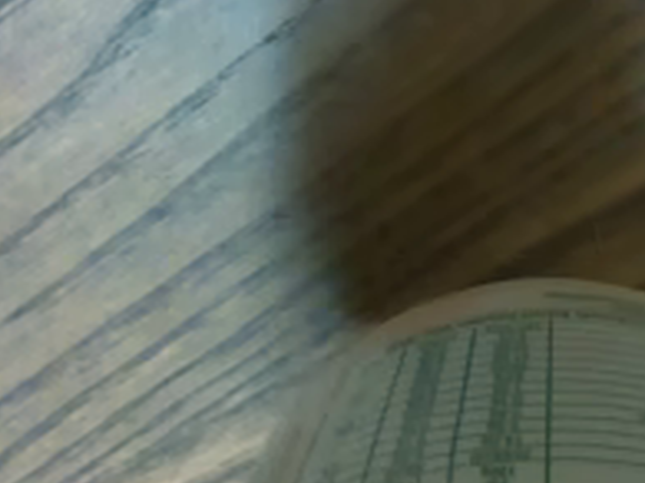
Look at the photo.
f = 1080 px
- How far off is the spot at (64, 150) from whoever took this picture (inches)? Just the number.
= 5.9
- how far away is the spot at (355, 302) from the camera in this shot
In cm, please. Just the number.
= 15.1
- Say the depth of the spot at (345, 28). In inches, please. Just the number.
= 5.4
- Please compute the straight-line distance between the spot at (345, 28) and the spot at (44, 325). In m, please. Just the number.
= 0.061
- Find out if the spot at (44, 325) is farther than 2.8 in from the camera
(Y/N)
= Y
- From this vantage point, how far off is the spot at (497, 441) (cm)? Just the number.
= 8.0
